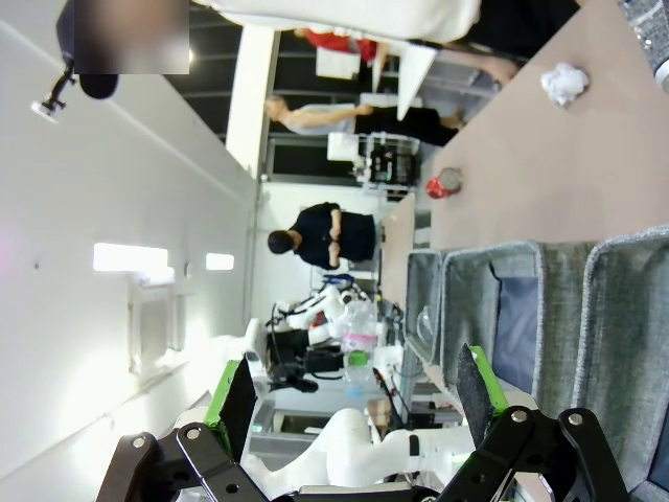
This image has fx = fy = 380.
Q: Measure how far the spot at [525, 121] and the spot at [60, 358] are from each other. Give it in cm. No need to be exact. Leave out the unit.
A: 226
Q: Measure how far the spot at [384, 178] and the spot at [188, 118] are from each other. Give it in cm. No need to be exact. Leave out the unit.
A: 266
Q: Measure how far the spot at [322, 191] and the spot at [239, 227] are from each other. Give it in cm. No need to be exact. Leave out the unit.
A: 155
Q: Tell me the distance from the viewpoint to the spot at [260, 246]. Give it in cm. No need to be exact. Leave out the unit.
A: 620
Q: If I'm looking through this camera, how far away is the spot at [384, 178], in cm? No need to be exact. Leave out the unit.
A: 500
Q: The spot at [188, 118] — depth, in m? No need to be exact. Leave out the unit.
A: 3.39
